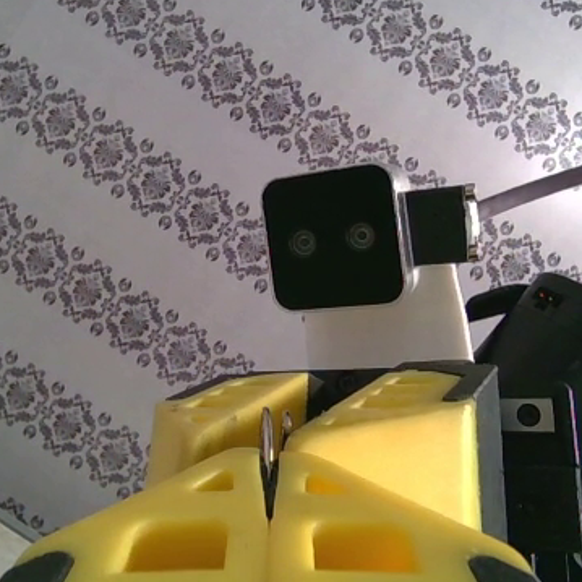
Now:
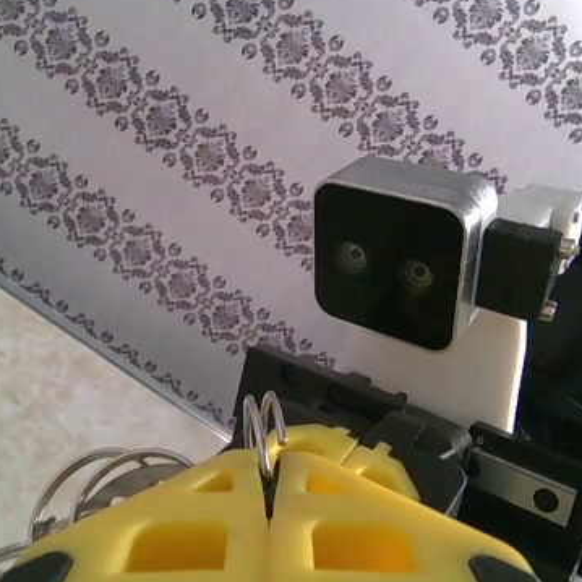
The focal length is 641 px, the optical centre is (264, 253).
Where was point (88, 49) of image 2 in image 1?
[65, 263]
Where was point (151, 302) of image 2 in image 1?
hidden
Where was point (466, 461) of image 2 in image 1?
moved
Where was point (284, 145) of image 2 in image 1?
[252, 337]
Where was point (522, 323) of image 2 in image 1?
moved
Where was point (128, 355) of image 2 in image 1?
hidden
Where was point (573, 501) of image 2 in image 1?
moved
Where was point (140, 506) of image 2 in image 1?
on the gripper
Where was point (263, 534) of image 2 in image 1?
on the gripper
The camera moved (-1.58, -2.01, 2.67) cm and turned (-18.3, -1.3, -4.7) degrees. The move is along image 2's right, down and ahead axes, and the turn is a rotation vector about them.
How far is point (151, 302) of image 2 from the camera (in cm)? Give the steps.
Match in image 1: hidden, so can't triangulate
Depth ≈ 70.4 cm
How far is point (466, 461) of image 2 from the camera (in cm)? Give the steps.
Match in image 1: it moved, so can't triangulate
Depth ≈ 16.4 cm
